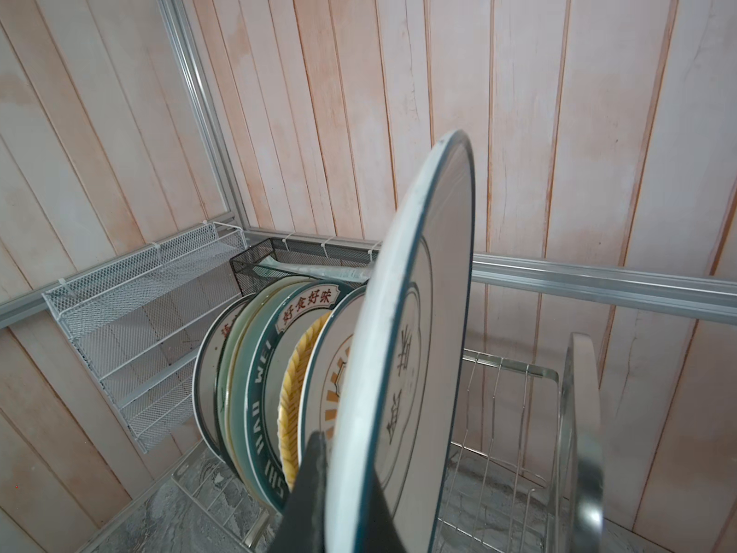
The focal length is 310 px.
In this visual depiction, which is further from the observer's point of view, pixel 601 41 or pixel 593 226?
pixel 593 226

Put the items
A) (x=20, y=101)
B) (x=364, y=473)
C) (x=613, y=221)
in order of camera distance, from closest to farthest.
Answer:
(x=364, y=473), (x=613, y=221), (x=20, y=101)

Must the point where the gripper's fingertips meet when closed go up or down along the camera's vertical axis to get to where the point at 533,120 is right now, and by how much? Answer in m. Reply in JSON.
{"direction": "up", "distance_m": 0.214}

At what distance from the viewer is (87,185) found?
0.502 metres

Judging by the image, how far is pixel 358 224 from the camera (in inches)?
22.51

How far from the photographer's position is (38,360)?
1.586 feet

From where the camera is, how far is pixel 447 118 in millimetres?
418

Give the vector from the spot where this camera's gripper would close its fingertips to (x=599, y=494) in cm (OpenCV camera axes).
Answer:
(12.4, 5.1, 7.4)

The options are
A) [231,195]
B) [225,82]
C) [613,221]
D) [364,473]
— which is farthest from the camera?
[231,195]

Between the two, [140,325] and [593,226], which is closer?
[593,226]

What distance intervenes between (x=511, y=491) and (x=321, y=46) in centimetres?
73.9

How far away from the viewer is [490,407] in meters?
0.576

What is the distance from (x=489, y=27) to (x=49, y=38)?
66.1 centimetres

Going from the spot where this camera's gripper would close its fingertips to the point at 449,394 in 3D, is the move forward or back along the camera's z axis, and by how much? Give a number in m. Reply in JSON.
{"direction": "forward", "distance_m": 0.107}

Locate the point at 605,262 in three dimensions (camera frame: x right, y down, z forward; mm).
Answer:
(271, -15, 392)

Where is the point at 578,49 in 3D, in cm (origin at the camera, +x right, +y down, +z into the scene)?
(20.4, -21.0, 32.8)

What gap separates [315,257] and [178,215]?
12.82 inches

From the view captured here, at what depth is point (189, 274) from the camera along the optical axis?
544 mm

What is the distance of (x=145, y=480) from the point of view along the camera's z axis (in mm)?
664

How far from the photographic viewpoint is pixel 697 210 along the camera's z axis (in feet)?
1.097

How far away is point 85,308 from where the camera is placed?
45.3 cm

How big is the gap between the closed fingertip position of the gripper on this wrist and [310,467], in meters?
0.019

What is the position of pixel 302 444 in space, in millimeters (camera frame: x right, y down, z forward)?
(-42, 98, 191)

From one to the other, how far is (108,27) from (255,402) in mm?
686

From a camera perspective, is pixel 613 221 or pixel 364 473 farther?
pixel 613 221

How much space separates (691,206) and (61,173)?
85.1 centimetres

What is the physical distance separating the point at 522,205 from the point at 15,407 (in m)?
0.852
